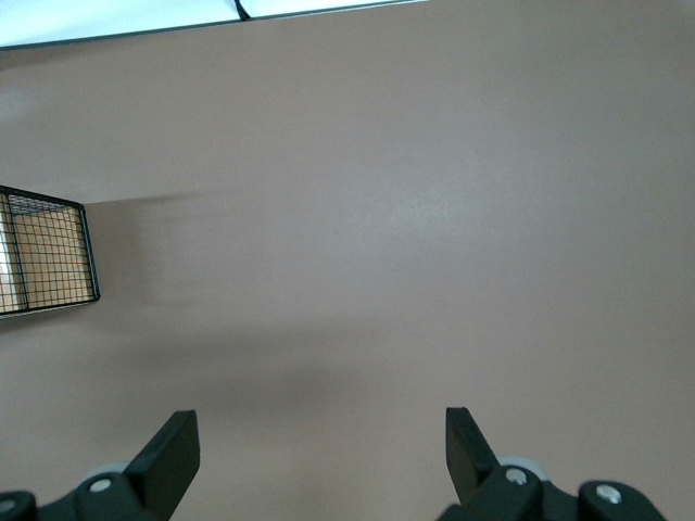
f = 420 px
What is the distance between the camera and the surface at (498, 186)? Approximately 65.4 cm
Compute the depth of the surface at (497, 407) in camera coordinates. Approximately 65.7 cm
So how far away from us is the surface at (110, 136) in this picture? Approximately 66.6 cm
